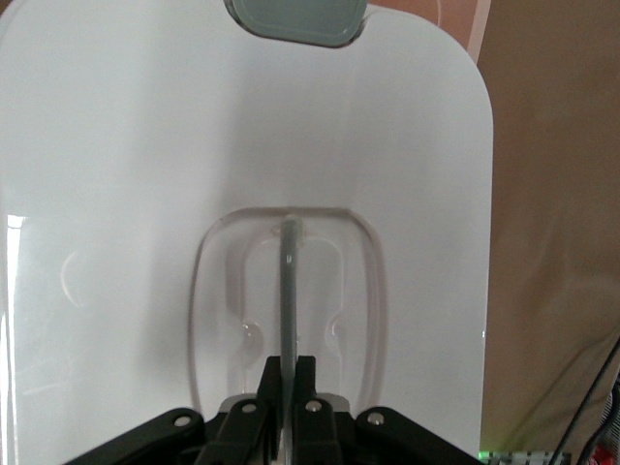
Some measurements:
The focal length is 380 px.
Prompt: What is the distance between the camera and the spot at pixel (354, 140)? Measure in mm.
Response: 183

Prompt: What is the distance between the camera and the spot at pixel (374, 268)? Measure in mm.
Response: 192

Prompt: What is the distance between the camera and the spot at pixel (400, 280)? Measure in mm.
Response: 194

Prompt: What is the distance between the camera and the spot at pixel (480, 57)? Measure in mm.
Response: 440

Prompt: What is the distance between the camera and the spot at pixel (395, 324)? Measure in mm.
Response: 195

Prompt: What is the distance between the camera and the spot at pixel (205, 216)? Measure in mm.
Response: 172

